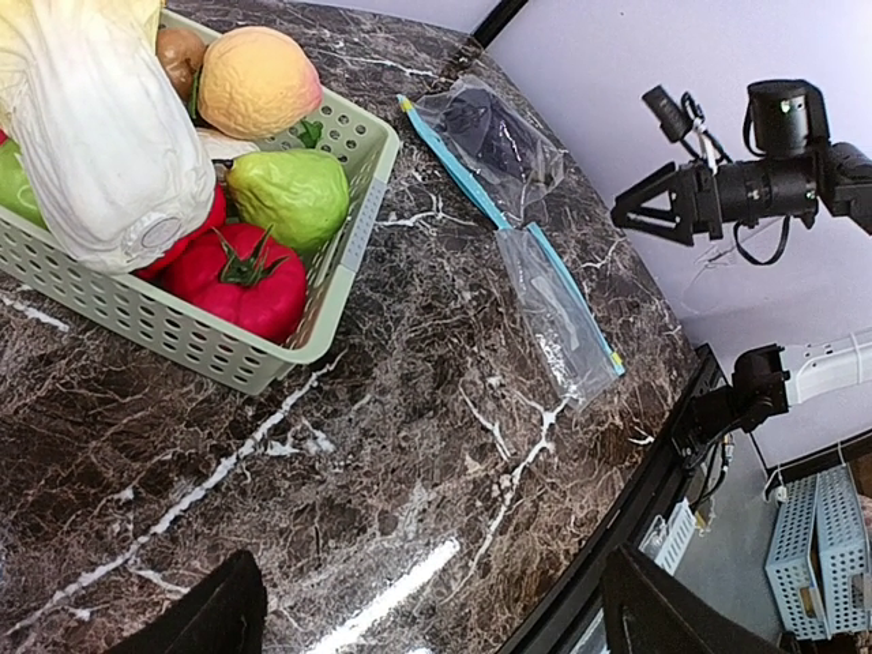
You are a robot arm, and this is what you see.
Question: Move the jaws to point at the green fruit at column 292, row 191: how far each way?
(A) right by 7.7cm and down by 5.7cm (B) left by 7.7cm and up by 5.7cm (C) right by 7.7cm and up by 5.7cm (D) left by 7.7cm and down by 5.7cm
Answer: (B)

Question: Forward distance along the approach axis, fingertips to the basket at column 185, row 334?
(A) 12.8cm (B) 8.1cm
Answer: (A)

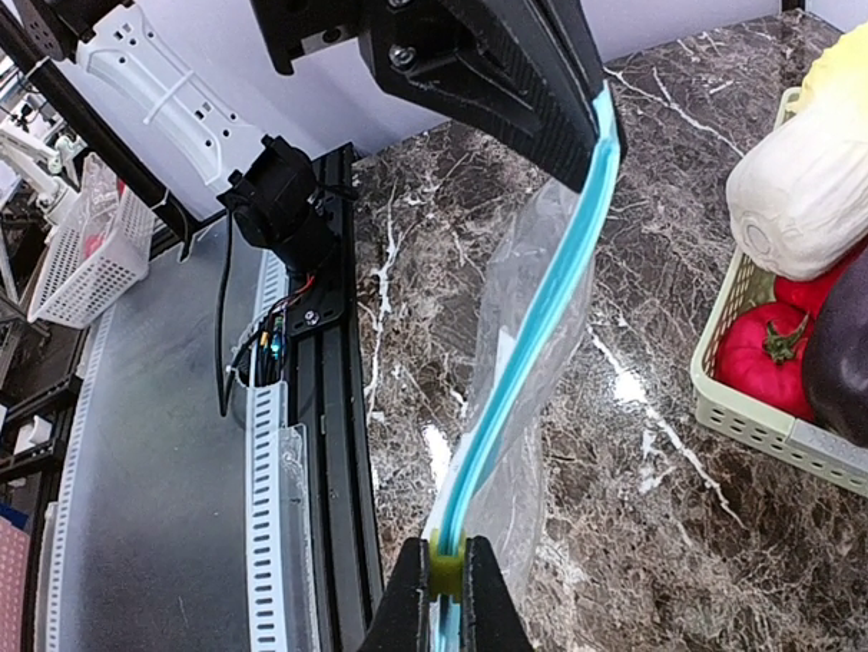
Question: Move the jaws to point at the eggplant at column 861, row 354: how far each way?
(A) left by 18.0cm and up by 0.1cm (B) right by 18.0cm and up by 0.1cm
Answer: (B)

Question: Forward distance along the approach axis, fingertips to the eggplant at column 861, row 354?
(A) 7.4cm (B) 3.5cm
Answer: (A)

